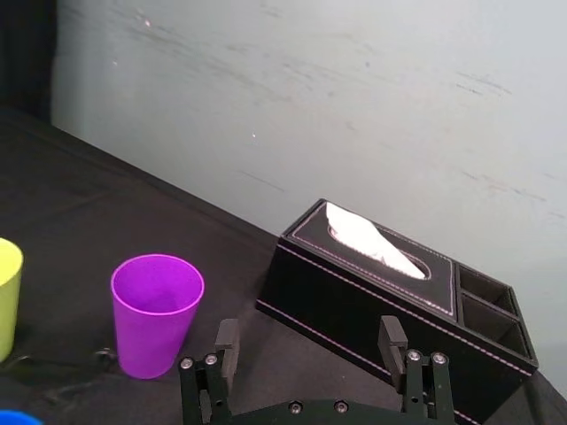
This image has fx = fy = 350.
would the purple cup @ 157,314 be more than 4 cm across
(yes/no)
yes
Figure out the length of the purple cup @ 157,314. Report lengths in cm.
9.3 cm
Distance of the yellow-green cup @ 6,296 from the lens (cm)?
21.9 cm
